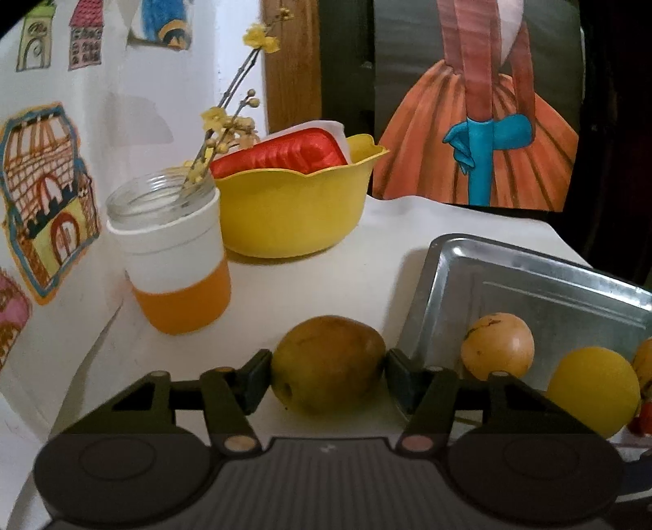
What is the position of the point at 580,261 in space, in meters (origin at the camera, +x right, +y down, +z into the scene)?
(0.336, -0.028, 0.297)

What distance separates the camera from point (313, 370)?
0.424 feet

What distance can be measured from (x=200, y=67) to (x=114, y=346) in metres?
0.33

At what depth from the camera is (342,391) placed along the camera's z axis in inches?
5.07

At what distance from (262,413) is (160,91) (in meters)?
0.29

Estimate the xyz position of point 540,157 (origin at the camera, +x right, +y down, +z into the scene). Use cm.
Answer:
(56.0, -33.1, 60.4)

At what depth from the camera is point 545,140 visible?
575 millimetres

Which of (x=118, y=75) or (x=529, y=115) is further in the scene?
(x=529, y=115)

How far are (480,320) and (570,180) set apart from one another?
2.732ft

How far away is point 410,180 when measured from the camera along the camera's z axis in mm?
658

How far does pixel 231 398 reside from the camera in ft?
0.27

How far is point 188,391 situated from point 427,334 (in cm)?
16.0

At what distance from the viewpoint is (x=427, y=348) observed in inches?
7.58

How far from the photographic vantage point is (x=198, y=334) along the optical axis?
0.21m

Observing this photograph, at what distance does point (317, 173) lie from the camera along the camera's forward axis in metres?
0.21

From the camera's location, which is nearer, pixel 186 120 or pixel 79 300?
pixel 79 300

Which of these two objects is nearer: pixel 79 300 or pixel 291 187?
pixel 79 300
